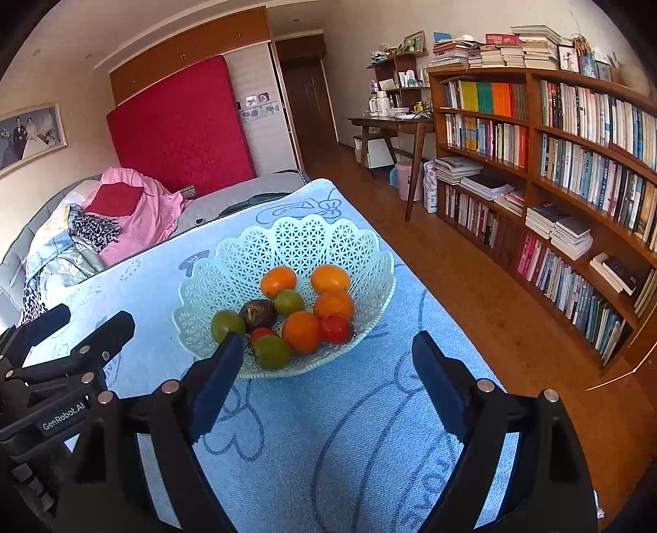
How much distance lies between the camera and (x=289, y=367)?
182 mm

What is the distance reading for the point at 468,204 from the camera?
4.759ft

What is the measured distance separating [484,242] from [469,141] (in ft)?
2.12

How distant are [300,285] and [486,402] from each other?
9.74 inches

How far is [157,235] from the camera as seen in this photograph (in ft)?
4.66

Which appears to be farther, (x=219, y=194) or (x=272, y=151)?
(x=272, y=151)

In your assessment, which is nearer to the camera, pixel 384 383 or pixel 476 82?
pixel 384 383

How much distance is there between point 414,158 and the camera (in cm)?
154.5

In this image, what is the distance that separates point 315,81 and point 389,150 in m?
3.25

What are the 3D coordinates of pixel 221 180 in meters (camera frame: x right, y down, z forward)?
(-1.279, -1.084, 2.778)

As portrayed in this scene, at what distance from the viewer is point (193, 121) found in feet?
7.64

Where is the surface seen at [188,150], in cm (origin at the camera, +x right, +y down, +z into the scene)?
(-165.6, -143.4, 249.0)

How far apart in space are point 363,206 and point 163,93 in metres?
2.80

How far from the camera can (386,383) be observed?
0.596 ft

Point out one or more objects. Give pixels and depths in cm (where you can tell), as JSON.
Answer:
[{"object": "tall wooden bookshelf", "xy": [533, 153]}, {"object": "pale green lattice basket", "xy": [308, 238], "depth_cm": 31.3}]

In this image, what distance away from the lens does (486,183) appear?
1.23m

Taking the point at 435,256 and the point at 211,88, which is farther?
the point at 211,88

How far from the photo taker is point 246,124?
2771 mm
